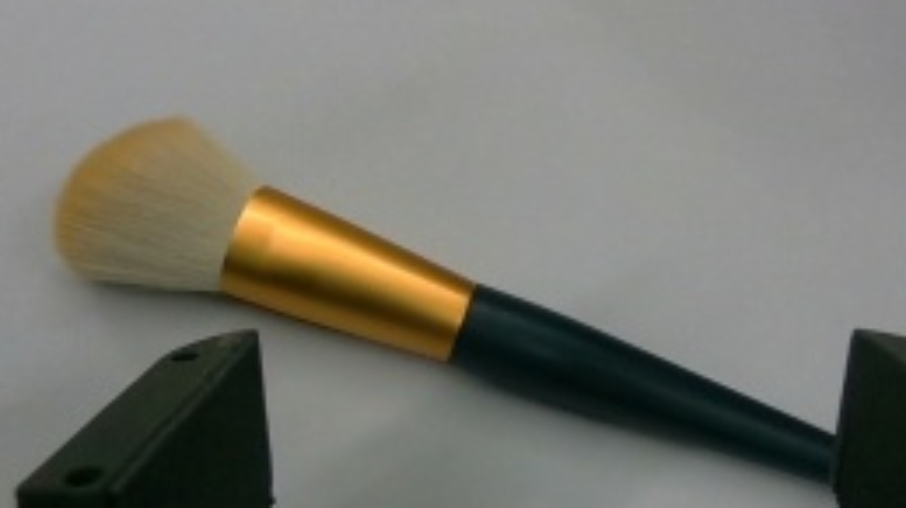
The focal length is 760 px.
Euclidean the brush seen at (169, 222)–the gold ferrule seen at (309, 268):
2.7 cm.
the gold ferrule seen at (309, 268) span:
4.7 cm.
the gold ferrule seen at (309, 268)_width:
1.9 cm.
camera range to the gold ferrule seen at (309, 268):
14.8 cm.
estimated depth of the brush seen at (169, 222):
14.3 cm.
